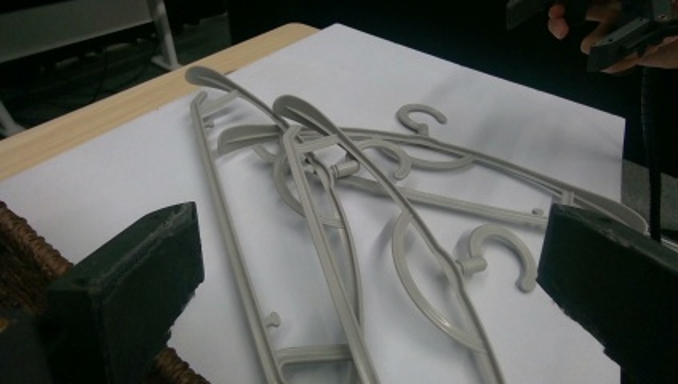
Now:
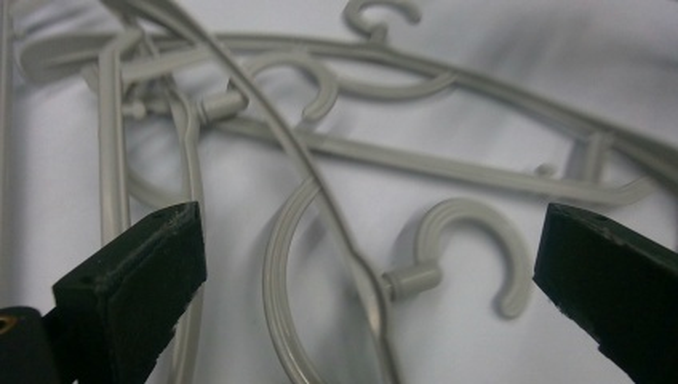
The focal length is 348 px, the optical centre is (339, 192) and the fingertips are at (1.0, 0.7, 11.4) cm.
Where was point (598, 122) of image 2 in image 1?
[564, 186]
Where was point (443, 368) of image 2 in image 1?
[493, 316]
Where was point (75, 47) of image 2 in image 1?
[247, 132]
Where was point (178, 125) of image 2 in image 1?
[322, 179]
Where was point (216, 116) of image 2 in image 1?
[341, 175]
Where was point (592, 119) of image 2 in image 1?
[560, 184]
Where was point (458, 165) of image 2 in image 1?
[485, 207]
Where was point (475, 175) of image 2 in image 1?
[496, 212]
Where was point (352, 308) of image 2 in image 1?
[437, 282]
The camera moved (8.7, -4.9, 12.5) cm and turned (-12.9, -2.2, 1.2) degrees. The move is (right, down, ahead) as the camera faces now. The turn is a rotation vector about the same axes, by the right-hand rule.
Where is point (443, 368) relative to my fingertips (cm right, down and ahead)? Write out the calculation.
In image 1: (493, 316)
Lens distortion: small
With the camera's turn undone = (493, 316) rotated by (12.9, 2.2, -1.2) degrees = (503, 231)
Parallax in y = 231 − 368 = -137 px
Pixels from centre = 231 − 192 = 39 px
Depth = (focal length × move down − pixels from centre × move ahead) / parallax = (348 × (-4.9) − 39 × 12.5) / (-137) = (-1705.2 − 487.5) / (-137) = -2192.7 / (-137) = 16.0 cm
Right of the camera = (x − centre x) × depth / focal length = (443 − 339) × 16.0 / 348 = 4.8 cm
Down from the camera = (y − centre y) × depth / focal length = (368 − 192) × 16.0 / 348 = 8.1 cm
From the fingertips = (right, down, depth) − fingertips = (4.8, 8.1, 16.0) − (1.0, 0.7, 11.4) = (3.8, 7.4, 4.6) cm
Between the fingers? no
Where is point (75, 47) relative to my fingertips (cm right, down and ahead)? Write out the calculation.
In image 1: (247, 132)
Lens distortion: small
With the camera's turn undone = (247, 132) rotated by (12.9, 2.2, -1.2) degrees = (253, 50)
Parallax in x = 253 − 75 = 178 px
Pixels from centre = 253 − 339 = -86 px
Depth = (focal length × move right − pixels from centre × move ahead) / parallax = (348 × 8.7 − (-86) × 12.5) / 178 = (3027.6 − (-1075)) / 178 = 4102.6 / 178 = 23.0 cm
Right of the camera ≈ -17.6 cm
Down from the camera ≈ -9.7 cm
From the fingertips = (right, down, depth) − fingertips = (-17.6, -9.7, 23.0) − (1.0, 0.7, 11.4) = (-18.6, -10.4, 11.6) cm
Between the fingers? no
